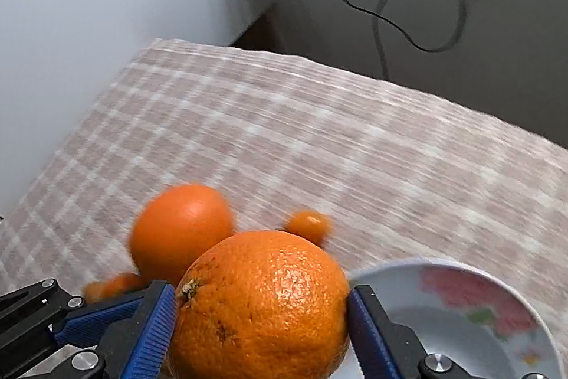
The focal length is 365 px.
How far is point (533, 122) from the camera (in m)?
0.480
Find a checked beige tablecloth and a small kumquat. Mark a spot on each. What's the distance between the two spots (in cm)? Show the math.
Checked beige tablecloth: pixel (432, 157), depth: about 25.0 cm
Small kumquat: pixel (308, 224), depth: about 23.7 cm
Offset across the image: about 11.0 cm
Depth offset = 25.0 - 23.7 = 1.3 cm
Distance = sqrt(offset across the image^2 + depth offset^2) = sqrt(11.0^2 + 1.3^2) = 11.1 cm
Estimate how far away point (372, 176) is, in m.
0.260
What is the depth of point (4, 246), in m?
0.369
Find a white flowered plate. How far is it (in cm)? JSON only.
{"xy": [543, 334], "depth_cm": 13.8}
